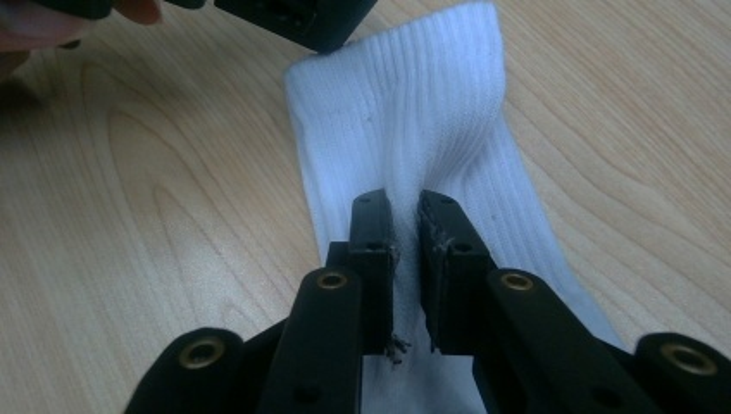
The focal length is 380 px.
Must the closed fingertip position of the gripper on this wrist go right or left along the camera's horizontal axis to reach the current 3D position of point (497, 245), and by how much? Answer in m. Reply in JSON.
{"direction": "right", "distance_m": 0.026}

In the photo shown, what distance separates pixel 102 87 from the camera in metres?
0.146

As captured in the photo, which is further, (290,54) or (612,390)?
(290,54)

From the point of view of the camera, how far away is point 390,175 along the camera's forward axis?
0.313ft

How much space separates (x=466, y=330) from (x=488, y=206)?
0.126 ft

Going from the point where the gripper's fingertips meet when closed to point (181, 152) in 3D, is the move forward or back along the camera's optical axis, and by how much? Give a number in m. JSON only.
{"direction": "forward", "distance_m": 0.022}

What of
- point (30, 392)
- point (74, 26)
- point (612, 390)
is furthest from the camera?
point (30, 392)

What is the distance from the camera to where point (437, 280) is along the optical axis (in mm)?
77

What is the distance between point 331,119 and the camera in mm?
113

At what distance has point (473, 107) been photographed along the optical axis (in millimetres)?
94

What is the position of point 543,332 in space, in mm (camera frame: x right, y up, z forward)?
(27, -19, 56)

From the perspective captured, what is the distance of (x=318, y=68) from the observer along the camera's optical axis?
0.374 feet

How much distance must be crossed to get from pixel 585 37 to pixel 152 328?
7.21 inches

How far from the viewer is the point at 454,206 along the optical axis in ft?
0.291

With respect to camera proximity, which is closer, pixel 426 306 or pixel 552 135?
pixel 426 306

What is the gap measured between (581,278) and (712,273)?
39mm

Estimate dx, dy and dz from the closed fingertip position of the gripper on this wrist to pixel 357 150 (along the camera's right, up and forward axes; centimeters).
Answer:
(-1.1, 2.3, -0.4)

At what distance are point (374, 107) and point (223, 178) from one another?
0.059m

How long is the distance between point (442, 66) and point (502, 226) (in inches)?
1.77

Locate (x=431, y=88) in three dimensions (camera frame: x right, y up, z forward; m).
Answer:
(0.017, 0.030, 0.096)

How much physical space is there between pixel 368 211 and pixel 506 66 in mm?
90

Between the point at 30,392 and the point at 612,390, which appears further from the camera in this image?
the point at 30,392

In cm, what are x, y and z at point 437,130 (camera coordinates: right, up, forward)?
(1.8, 1.9, 9.3)

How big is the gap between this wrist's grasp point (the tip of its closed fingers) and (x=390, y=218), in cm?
2.4

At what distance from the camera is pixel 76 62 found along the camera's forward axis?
150 mm

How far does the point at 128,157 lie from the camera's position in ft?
0.441

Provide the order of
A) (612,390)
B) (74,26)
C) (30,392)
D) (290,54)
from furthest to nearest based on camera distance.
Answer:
(290,54) → (30,392) → (74,26) → (612,390)
